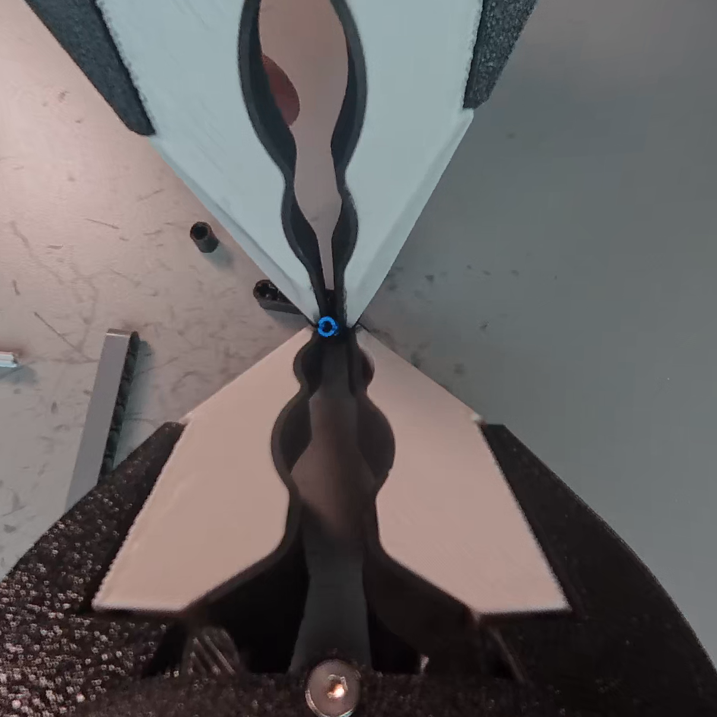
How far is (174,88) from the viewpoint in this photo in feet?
0.28

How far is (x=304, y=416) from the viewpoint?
10.5 cm

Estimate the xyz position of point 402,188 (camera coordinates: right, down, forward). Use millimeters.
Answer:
(9, -34, 101)

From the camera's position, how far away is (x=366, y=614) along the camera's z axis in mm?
133

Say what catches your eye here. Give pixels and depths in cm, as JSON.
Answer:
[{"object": "scratched desk", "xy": [573, 244], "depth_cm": 16.4}, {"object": "grey table", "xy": [604, 306], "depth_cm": 15.8}]

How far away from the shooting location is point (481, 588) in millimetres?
65

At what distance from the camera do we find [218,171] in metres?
0.10

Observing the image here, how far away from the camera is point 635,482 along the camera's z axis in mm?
143

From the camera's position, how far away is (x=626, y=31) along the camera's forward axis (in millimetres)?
187

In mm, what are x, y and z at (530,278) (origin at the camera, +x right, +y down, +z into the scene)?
(56, -25, 161)

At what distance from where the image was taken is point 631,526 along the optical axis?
0.14m
